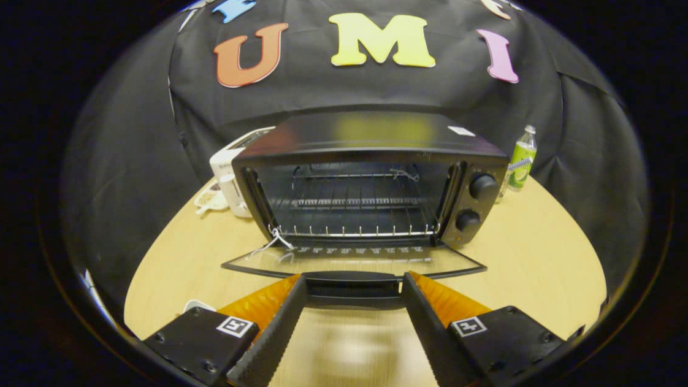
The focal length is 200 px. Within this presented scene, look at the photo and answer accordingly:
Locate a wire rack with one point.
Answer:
(357, 219)

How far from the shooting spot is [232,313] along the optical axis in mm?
75

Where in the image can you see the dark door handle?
[353,289]

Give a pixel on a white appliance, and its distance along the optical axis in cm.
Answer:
[229,173], 32.0 cm

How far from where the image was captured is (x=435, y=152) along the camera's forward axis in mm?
185

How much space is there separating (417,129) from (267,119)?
545 millimetres

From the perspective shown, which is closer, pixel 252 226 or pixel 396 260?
pixel 396 260

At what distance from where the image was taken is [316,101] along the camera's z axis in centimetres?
57.5

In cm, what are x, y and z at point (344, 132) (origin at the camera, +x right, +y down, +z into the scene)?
(0.0, -9.0, 24.5)

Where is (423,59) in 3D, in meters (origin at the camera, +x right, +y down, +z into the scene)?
(0.256, -0.531, 0.471)

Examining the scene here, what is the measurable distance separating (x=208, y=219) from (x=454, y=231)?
52.5 centimetres

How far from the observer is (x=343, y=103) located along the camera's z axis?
1.899ft

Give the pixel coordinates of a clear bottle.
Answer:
[520, 154]

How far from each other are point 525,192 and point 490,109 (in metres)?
0.416

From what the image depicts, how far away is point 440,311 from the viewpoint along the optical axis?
3.06 inches

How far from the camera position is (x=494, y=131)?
1.910 feet

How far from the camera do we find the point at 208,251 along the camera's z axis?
31.2 cm

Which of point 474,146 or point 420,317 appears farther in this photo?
point 474,146

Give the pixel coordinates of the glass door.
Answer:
(354, 260)

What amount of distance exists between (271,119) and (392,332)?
718 millimetres

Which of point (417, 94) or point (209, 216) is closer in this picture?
point (209, 216)

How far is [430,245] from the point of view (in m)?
0.277

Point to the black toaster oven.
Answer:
[370,179]
